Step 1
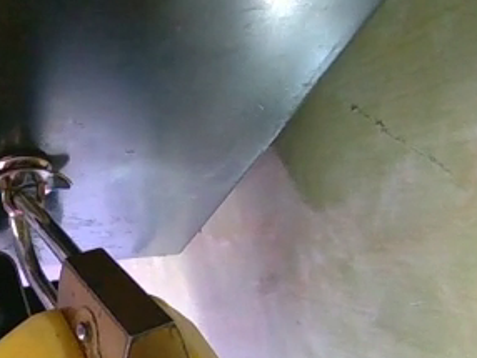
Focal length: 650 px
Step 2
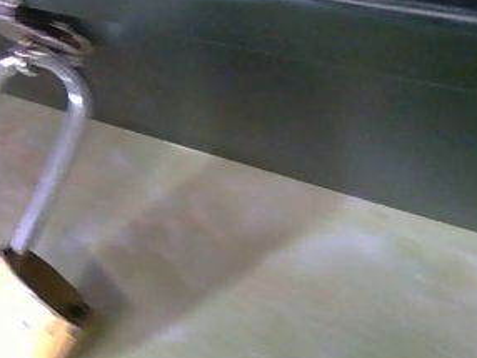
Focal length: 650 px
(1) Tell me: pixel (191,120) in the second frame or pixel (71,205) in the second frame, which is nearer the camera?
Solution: pixel (191,120) in the second frame
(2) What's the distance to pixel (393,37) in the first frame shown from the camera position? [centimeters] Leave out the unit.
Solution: 15.3
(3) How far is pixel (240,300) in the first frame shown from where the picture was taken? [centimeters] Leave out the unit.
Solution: 30.7
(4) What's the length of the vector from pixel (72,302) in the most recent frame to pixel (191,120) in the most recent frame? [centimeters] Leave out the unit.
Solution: 5.5
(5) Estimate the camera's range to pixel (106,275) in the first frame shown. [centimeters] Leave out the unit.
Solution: 9.9
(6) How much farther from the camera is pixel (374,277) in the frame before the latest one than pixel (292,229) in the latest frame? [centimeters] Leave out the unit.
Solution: 2.5
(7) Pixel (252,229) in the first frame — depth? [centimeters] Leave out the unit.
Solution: 26.9
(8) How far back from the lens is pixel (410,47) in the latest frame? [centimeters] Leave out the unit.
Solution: 8.3
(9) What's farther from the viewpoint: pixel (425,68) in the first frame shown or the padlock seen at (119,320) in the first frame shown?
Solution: pixel (425,68) in the first frame shown
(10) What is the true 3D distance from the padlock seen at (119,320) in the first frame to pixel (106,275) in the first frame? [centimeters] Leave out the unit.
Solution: 1.3
